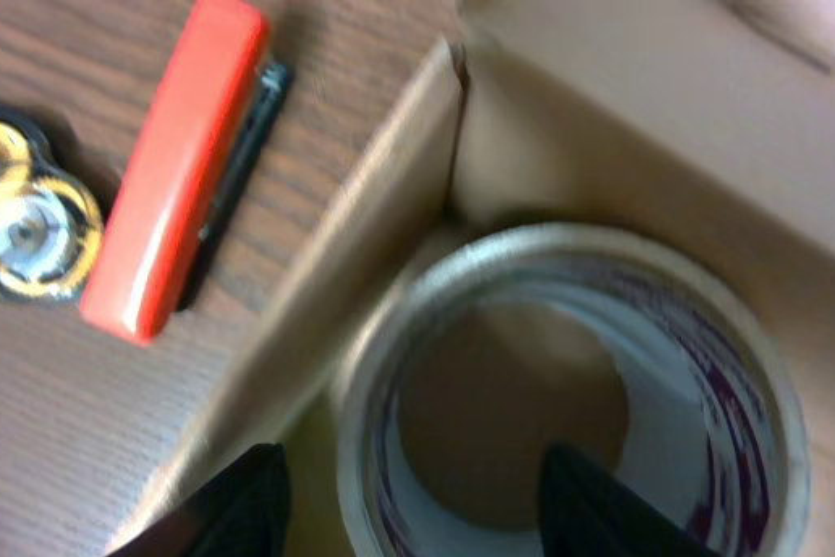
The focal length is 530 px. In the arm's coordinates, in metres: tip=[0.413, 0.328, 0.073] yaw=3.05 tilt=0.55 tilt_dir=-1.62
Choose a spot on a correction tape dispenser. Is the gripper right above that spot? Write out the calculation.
Correction tape dispenser: pixel (4, 211)
Spot straight below the gripper: (417, 424)
Offset right in the image ≈ -0.136 m
Offset up in the image ≈ 0.069 m
Image right, in the arm's axes = (cos(yaw), sin(yaw)) = (cos(3.05), sin(3.05)) = (-0.996, 0.091)
Image up, in the arm's axes = (-sin(yaw), cos(yaw)) = (-0.091, -0.996)
Move = offset right × image right + offset up × image up = -0.136 × (-0.996, 0.091) + 0.069 × (-0.091, -0.996) = (0.129, -0.081) m
Goal = tip + move = (0.413, 0.328) + (0.129, -0.081) = (0.542, 0.247) m
Length of the move = √(0.129² + (-0.081)²) = 0.152 m
Lined up (within 0.02 m)? 0.152 ≥ 0.02, so no
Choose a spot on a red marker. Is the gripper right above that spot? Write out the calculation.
Red marker: pixel (175, 162)
Spot straight below the gripper: (417, 424)
Offset right in the image ≈ -0.066 m
Offset up in the image ≈ 0.074 m
Image right, in the arm's axes = (cos(yaw), sin(yaw)) = (cos(3.05), sin(3.05)) = (-0.996, 0.091)
Image up, in the arm's axes = (-sin(yaw), cos(yaw)) = (-0.091, -0.996)
Move = offset right × image right + offset up × image up = -0.066 × (-0.996, 0.091) + 0.074 × (-0.091, -0.996) = (0.059, -0.080) m
Goal = tip + move = (0.413, 0.328) + (0.059, -0.080) = (0.472, 0.248) m
Length of the move = √(0.059² + (-0.080)²) = 0.099 m
Lined up (within 0.02 m)? 0.099 ≥ 0.02, so no
